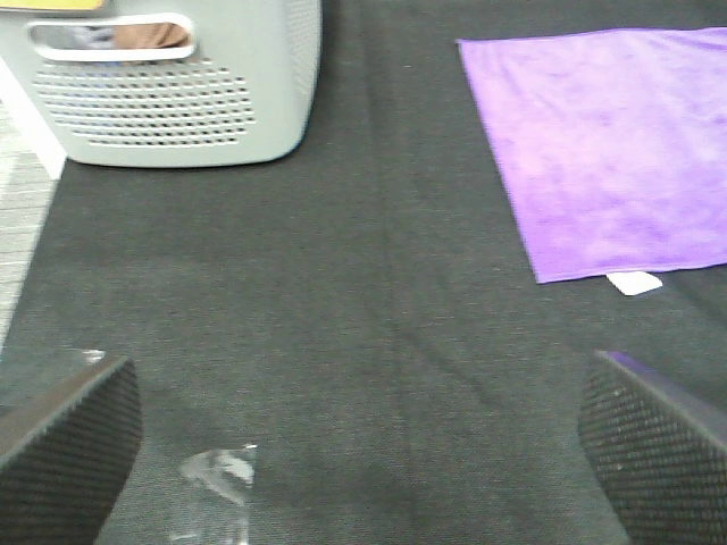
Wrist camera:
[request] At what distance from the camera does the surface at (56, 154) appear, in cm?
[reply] 49 centimeters
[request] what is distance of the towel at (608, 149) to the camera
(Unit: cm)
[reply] 51 centimeters
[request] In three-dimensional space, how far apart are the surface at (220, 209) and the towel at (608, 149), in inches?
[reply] 14 inches
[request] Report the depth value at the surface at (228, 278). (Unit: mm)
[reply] 423 millimeters
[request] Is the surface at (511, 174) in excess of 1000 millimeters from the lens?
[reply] nope
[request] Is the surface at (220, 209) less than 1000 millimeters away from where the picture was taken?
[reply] yep
